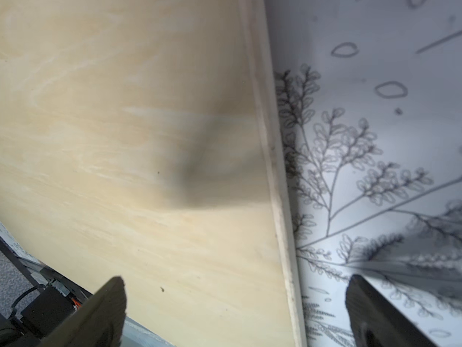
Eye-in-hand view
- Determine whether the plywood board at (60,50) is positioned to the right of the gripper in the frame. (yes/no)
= no
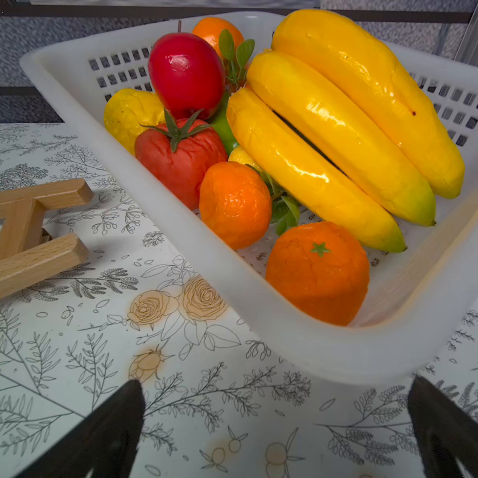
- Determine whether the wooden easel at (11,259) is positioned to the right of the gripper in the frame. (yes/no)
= no
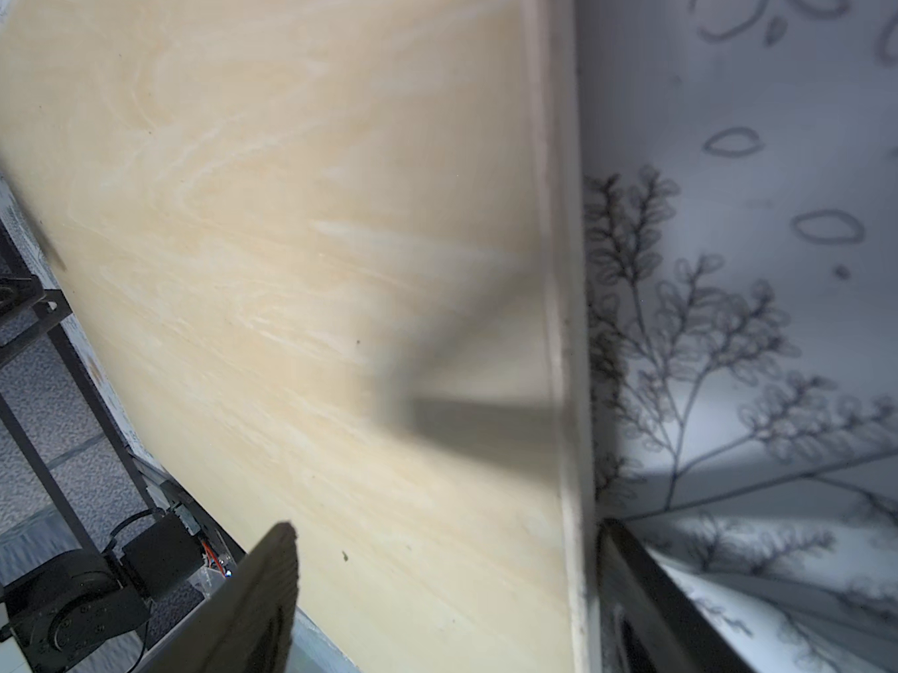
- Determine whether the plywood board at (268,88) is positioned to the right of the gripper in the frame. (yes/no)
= no
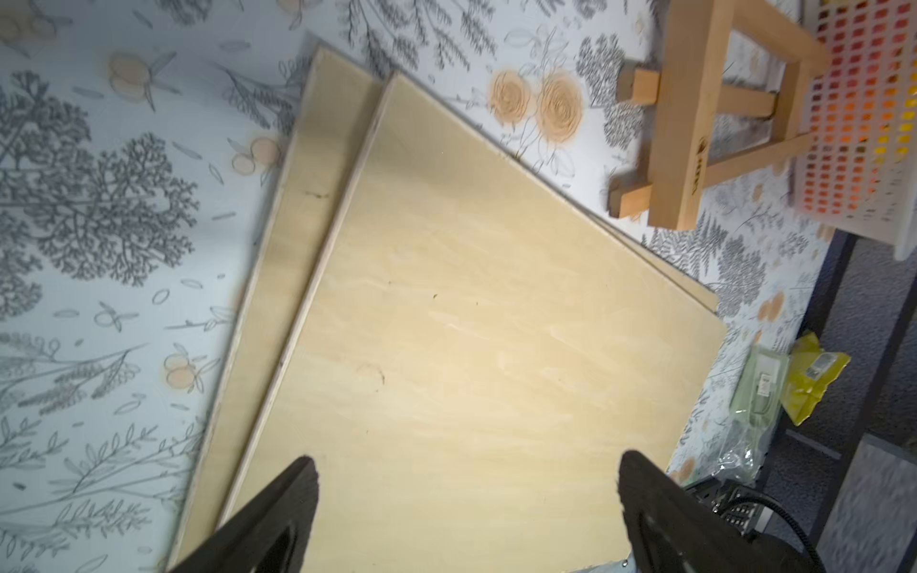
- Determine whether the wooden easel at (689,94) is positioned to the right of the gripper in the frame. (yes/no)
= yes
